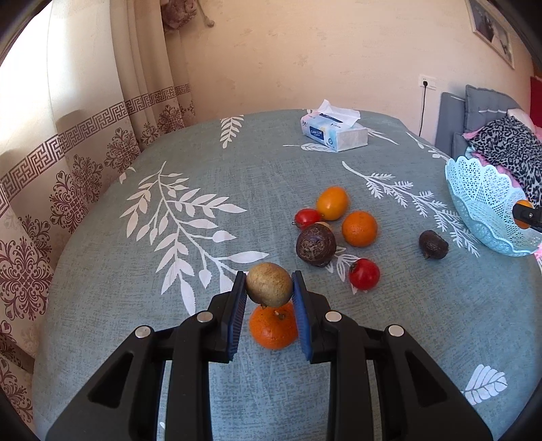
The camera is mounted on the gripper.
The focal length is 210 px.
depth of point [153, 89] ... 23in
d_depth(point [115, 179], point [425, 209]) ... 9in
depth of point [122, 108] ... 16in
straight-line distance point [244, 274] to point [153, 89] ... 32in
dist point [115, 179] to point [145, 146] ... 6in
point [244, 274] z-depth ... 5in
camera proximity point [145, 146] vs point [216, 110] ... point [145, 146]
